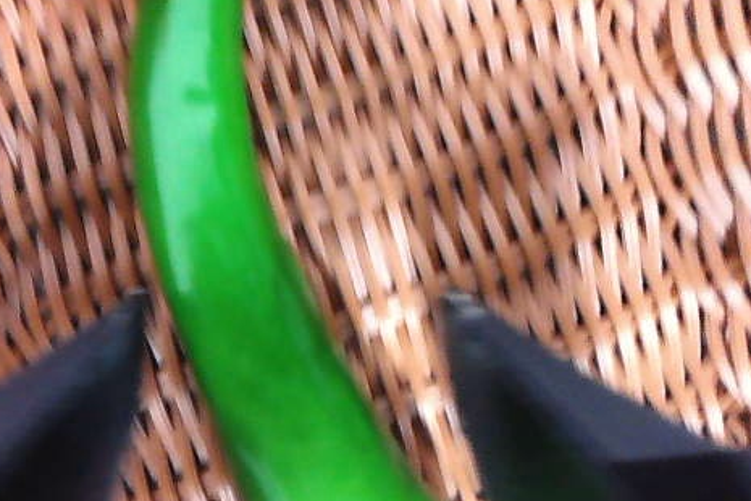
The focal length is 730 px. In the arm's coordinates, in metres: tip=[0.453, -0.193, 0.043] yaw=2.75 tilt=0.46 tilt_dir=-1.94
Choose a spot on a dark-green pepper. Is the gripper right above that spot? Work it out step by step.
Dark-green pepper: at (328, 487)
Spot straight below the gripper: (296, 314)
Error right in the image: about 0.005 m
Error up in the image: about -0.025 m
Image right, in the arm's axes = (cos(yaw), sin(yaw)) = (cos(2.75), sin(2.75)) = (-0.924, 0.382)
Image up, in the arm's axes = (-sin(yaw), cos(yaw)) = (-0.382, -0.924)
Move = error right * image right + error up * image up = 0.005 * (-0.924, 0.382) + (-0.025) * (-0.382, -0.924) = (0.005, 0.025) m
Goal = tip + move = (0.453, -0.193) + (0.005, 0.025) = (0.458, -0.168) m
Length of the move = sqrt(0.005^2 + 0.025^2) = 0.025 m
Lined up (within 0.02 m)? 0.025 >= 0.02, so no
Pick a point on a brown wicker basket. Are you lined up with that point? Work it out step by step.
Brown wicker basket: at (522, 18)
Spot straight below the gripper: (296, 314)
Error right in the image: about 0.047 m
Error up in the image: about 0.058 m
Image right, in the arm's axes = (cos(yaw), sin(yaw)) = (cos(2.75), sin(2.75)) = (-0.924, 0.382)
Image up, in the arm's axes = (-sin(yaw), cos(yaw)) = (-0.382, -0.924)
Move = error right * image right + error up * image up = 0.047 * (-0.924, 0.382) + 0.058 * (-0.382, -0.924) = (-0.066, -0.036) m
Goal = tip + move = (0.453, -0.193) + (-0.066, -0.036) = (0.387, -0.229) m
Length of the move = sqrt((-0.066)^2 + (-0.036)^2) = 0.075 m
Lined up (within 0.02 m)? 0.075 >= 0.02, so no
